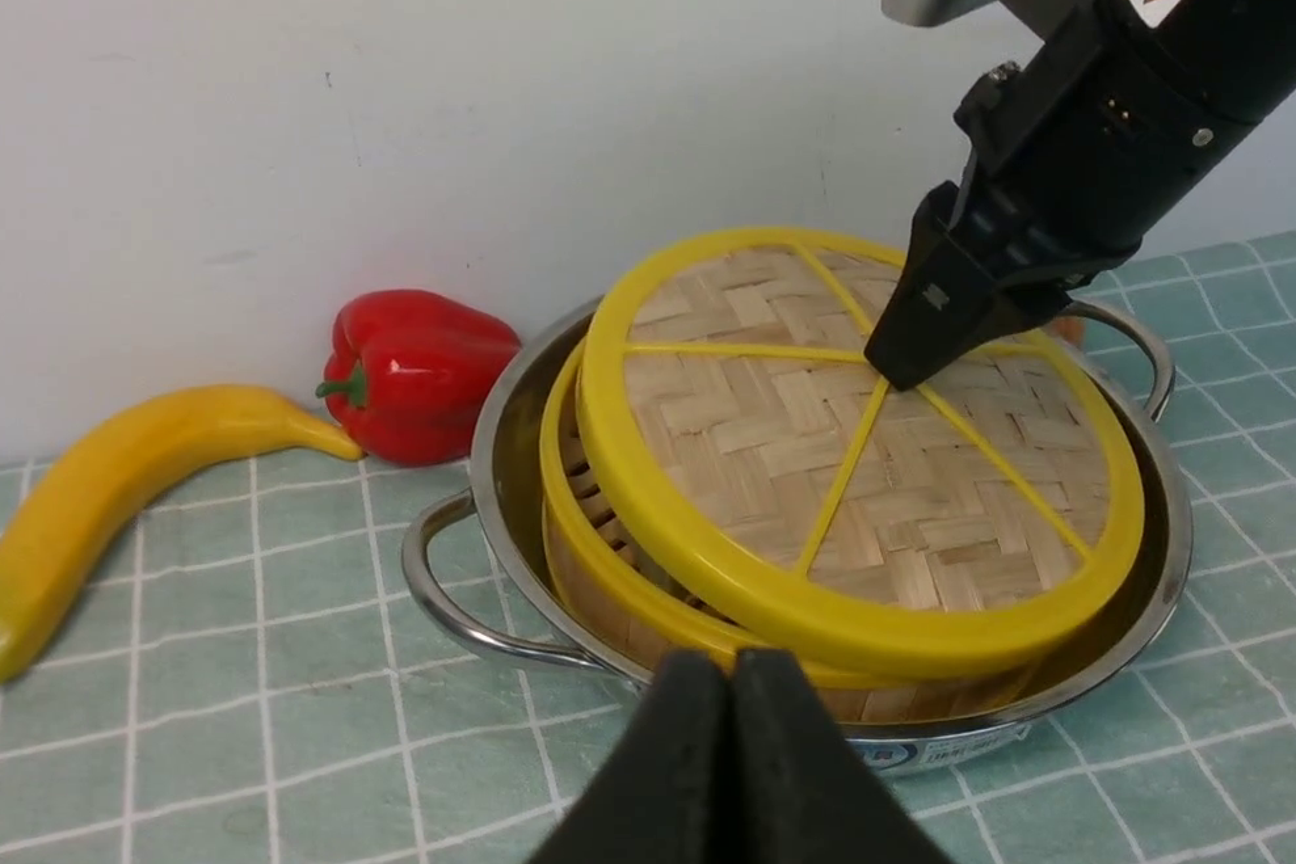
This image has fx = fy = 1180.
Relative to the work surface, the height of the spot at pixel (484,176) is 11.0 cm.
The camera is 37.5 cm above the work surface.
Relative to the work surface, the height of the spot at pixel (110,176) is 12.8 cm.
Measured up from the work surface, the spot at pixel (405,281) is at 5.9 cm.
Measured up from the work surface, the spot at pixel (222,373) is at 2.3 cm.
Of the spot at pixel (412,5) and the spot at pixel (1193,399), the spot at pixel (412,5) is higher.
